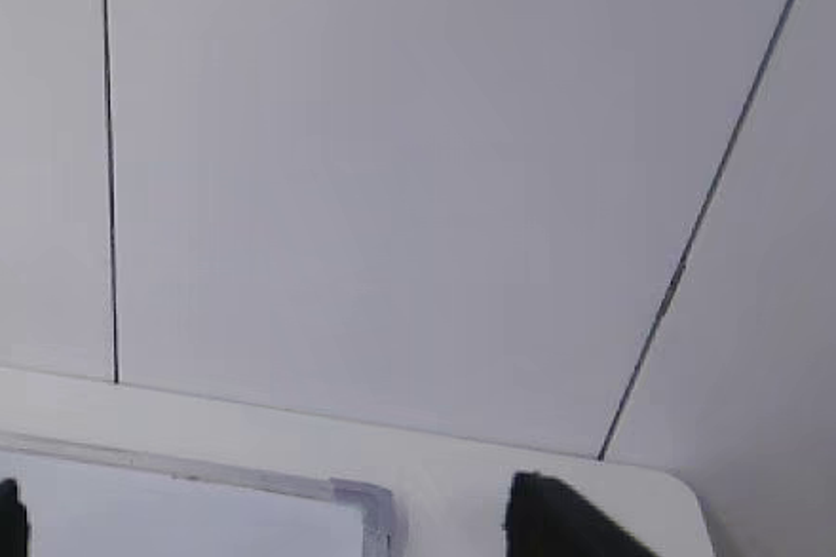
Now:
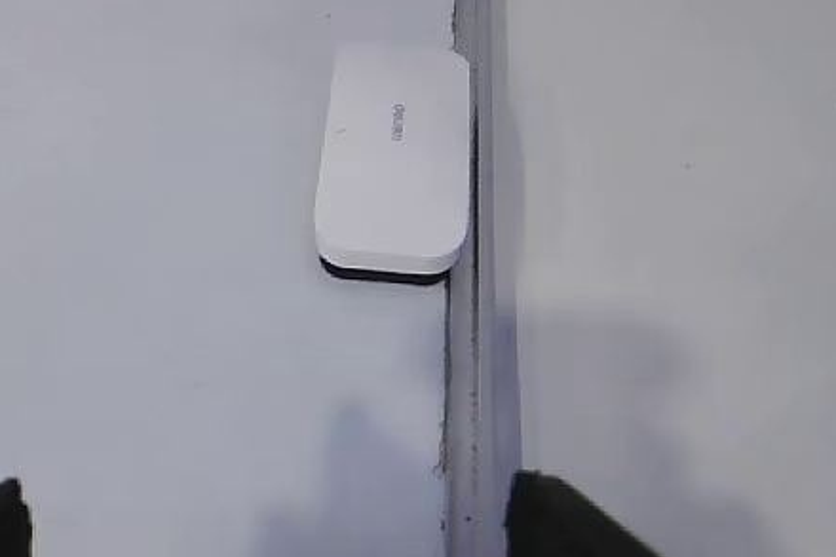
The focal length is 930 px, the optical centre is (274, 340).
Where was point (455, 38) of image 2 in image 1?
out of view
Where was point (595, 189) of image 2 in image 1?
out of view
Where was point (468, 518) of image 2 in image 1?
out of view
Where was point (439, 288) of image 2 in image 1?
out of view
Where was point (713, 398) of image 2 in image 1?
out of view
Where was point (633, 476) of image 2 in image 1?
out of view
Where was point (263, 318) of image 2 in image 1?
out of view
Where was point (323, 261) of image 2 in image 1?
out of view
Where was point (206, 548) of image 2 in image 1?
out of view
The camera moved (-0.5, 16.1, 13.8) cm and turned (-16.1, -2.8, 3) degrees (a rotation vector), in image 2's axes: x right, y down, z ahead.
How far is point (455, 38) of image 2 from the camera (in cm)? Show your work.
In image 1: out of view, so can't triangulate
Depth ≈ 48.2 cm
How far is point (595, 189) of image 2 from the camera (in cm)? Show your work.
In image 1: out of view, so can't triangulate
Depth ≈ 42.5 cm
